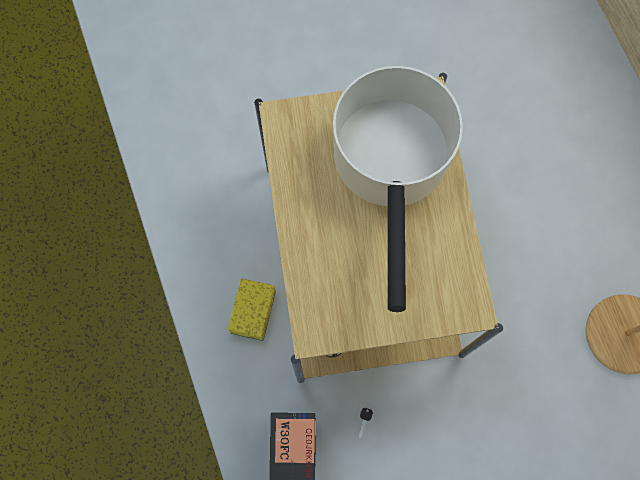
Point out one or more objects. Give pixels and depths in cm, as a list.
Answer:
- pot (395,145): 107.8 cm

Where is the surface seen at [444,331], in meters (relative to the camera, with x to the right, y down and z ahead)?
(0.167, 0.122, 1.008)

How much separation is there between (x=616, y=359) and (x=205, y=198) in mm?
757

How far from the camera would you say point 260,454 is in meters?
1.228

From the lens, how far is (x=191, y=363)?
126.9 centimetres

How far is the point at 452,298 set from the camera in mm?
1021

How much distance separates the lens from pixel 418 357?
126.3 centimetres

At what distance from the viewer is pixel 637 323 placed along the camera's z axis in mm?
1272

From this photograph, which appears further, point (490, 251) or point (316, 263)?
point (490, 251)

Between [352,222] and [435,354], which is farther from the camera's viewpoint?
[435,354]

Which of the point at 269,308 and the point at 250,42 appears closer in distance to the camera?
the point at 269,308

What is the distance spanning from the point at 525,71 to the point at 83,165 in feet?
4.278

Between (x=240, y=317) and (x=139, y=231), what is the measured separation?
946mm

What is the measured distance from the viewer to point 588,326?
1.273 m

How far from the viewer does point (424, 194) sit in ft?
3.417

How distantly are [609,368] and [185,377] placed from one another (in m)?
1.127

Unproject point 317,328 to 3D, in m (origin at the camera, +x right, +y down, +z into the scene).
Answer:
(-0.003, 0.119, 1.010)

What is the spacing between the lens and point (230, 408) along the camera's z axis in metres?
1.248
